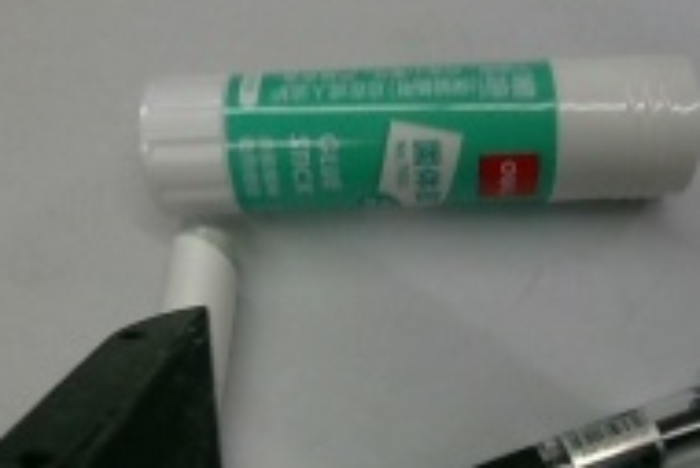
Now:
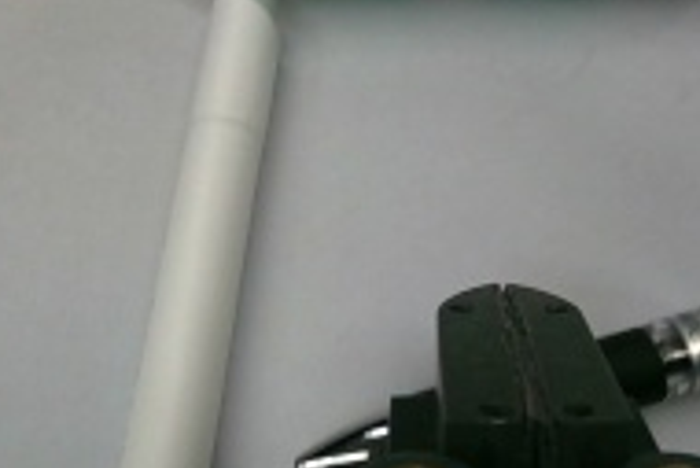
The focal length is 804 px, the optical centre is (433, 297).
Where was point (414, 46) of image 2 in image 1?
[369, 273]
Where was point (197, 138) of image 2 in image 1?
hidden
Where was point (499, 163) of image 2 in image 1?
[453, 394]
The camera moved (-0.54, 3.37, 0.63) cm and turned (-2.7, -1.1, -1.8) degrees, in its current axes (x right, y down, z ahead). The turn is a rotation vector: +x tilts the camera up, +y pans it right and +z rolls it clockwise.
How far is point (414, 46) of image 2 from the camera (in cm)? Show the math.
Match in image 1: (369, 273)
Lens distortion: small
Corrected for the turn = (369, 273) rotated by (2.7, 1.1, 1.8) degrees = (386, 233)
Disparity in y = 233 − 46 = 187 px
Pixels from centre = 233 − 297 = -64 px
Depth = (focal length × move down − pixels from centre × move ahead) / disparity = (804 × 3.37 − (-64) × 0.63) / 187 = (2709.48 − (-40.32)) / 187 = 2749.8 / 187 = 14.7 cm
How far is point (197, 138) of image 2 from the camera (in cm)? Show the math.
Match in image 1: hidden, so can't triangulate
Depth ≈ 12.8 cm
